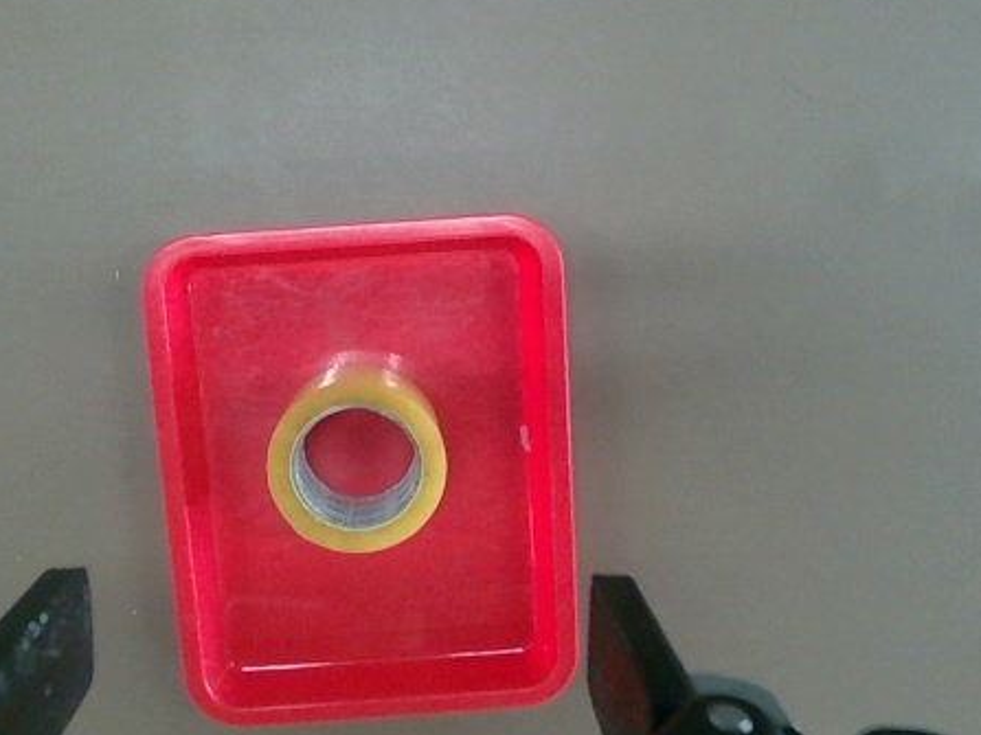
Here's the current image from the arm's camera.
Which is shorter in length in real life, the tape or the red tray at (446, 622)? The tape
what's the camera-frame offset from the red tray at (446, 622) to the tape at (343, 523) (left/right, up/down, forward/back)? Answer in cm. Left 6.8 cm, up 8.5 cm, back 5.4 cm
